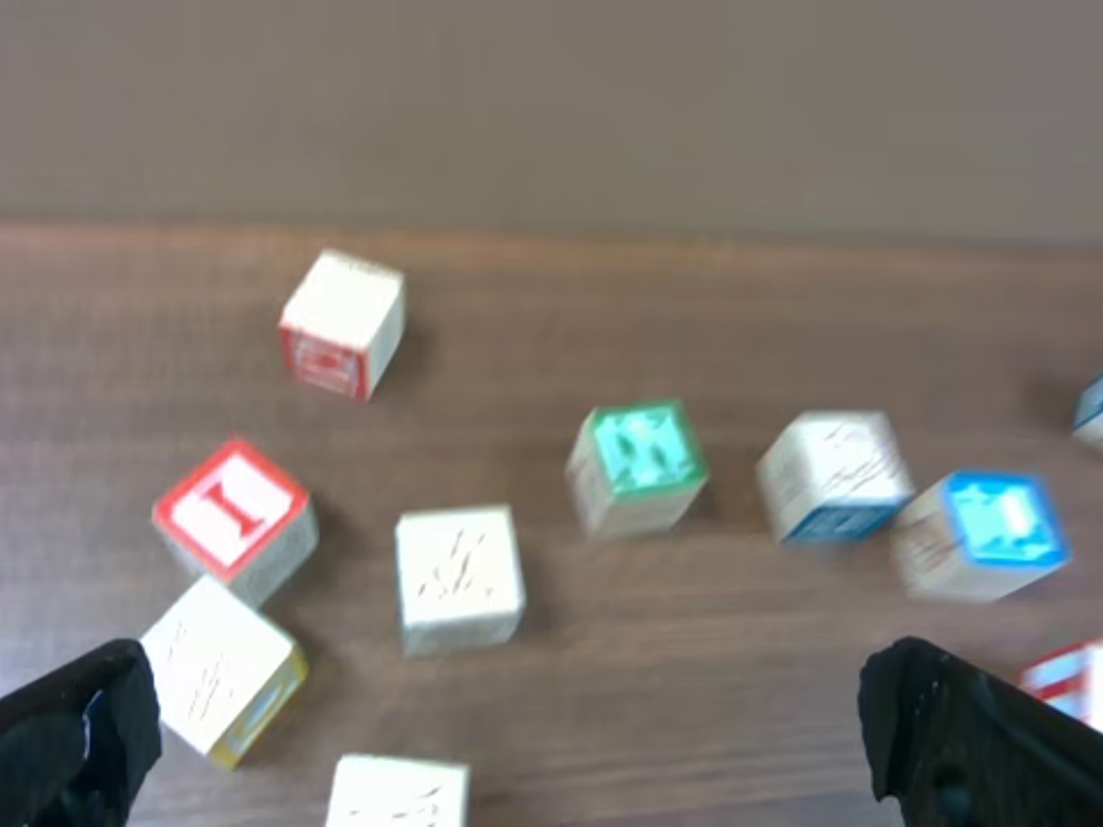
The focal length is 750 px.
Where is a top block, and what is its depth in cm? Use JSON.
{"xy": [345, 306], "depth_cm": 24.4}
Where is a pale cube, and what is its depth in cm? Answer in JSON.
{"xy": [463, 593], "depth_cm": 19.6}
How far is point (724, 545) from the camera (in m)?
0.25
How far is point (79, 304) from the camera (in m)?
0.27
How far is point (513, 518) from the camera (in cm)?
24.3
